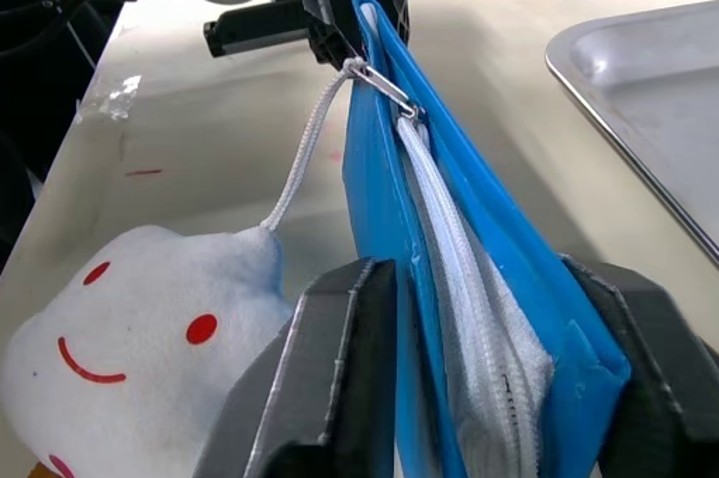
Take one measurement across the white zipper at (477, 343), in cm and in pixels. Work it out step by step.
Physical size ≈ 1.3 cm
Edge pixels: (445, 349), (536, 334)
Size in the image = sqrt((536 - 445)^2 + (349 - 334)^2) = 92 px
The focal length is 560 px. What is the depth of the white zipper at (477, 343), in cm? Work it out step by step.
Distance from the camera = focal length * physical size / size in the image = 560 * 1.3 / 92 = 7.9 cm
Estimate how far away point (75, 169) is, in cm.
26.0
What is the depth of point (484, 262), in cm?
9.3
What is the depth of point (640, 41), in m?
0.291
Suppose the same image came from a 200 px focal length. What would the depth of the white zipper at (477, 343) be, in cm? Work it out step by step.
Distance from the camera = focal length * physical size / size in the image = 200 * 1.3 / 92 = 2.8 cm
